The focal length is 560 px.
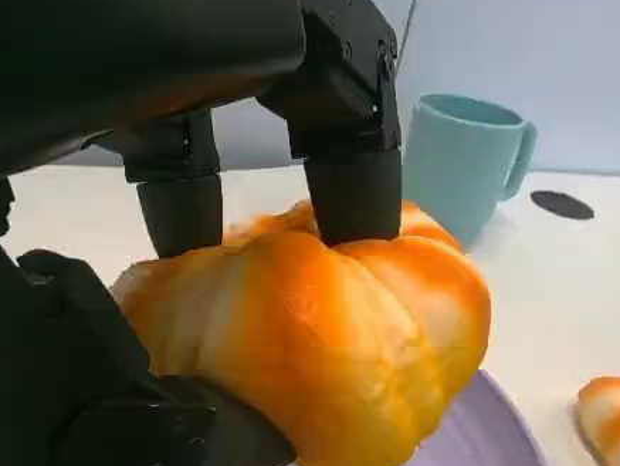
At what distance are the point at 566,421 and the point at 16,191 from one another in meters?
0.389

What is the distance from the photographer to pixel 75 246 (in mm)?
359

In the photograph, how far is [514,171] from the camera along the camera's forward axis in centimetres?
44.3

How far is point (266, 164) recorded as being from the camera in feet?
1.736

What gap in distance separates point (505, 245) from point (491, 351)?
0.147m

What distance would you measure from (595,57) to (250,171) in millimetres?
360

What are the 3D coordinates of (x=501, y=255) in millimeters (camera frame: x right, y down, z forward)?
(149, 17, 434)

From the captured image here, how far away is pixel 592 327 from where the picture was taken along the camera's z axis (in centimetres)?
36.4

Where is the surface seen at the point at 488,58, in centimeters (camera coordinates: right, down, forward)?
(16.9, -16.5, 52.0)

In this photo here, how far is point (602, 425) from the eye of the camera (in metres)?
0.256

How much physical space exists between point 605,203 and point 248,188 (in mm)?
364

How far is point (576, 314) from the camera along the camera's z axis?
375 millimetres

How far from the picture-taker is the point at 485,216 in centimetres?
42.7

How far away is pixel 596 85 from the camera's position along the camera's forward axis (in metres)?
0.566

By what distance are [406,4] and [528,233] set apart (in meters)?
0.223

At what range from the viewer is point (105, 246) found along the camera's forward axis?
1.193 ft

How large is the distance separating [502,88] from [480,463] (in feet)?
1.336

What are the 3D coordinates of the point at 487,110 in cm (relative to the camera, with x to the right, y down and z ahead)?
(13.9, -9.7, 43.4)
